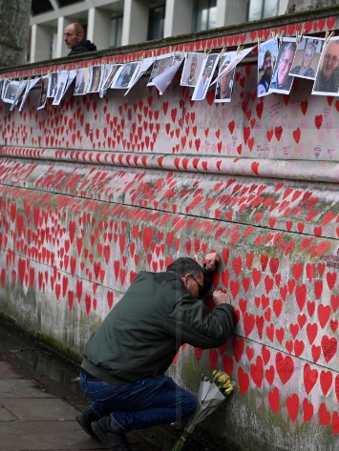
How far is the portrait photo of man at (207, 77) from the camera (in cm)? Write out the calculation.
Edge pixels: (213, 53), (197, 100)
True size ~ 31.1 cm
Size in pixels = sqrt((213 - 197)**2 + (100 - 53)**2) = 50 px
Focal length ~ 920 px
Distance from the camera = focal length * true size / size in pixels = 920 * 31.1 / 50 = 572.2 cm
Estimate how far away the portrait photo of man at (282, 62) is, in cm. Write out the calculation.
Edge pixels: (291, 37), (279, 93)
True size ~ 31.0 cm
Size in pixels = sqrt((291 - 279)**2 + (93 - 37)**2) = 57 px
Distance from the camera = focal length * true size / size in pixels = 920 * 31.0 / 57 = 500.4 cm
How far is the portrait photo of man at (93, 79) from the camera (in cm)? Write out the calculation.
Edge pixels: (96, 65), (93, 93)
True size ~ 22.8 cm
Size in pixels = sqrt((96 - 93)**2 + (93 - 65)**2) = 28 px
Distance from the camera = focal length * true size / size in pixels = 920 * 22.8 / 28 = 749.1 cm
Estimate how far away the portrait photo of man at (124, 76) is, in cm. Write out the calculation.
Edge pixels: (110, 88), (138, 62)
True size ~ 28.2 cm
Size in pixels = sqrt((138 - 110)**2 + (88 - 62)**2) = 38 px
Distance from the camera = focal length * true size / size in pixels = 920 * 28.2 / 38 = 682.7 cm
